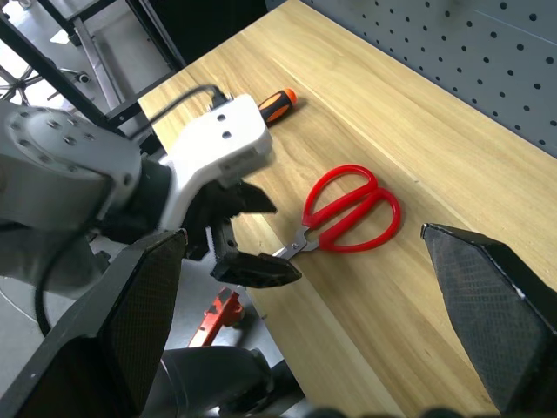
Prompt: Can you tell how far the surface at column 308, row 117 is from the camera?
Response: 397 millimetres.

Prompt: how far is the surface at column 59, row 336 from the surface at column 308, row 117 in real life
Response: 370 millimetres.

Prompt: Between the surface at column 59, row 336 and the surface at column 415, row 70, which is nearer the lens?
Response: The surface at column 59, row 336.

Prompt: Which is nearer to us in this shot, the surface at column 544, row 376 or the surface at column 461, row 189?
Response: The surface at column 544, row 376.

Prompt: Estimate the camera's range to the surface at column 420, row 255.
Response: 284 millimetres.

Prompt: Distance, the surface at column 420, row 255 to the surface at column 544, row 376?
Response: 234 millimetres.

Prompt: How far into the scene is the surface at column 155, row 327, counting from the camera?
Response: 79 millimetres.

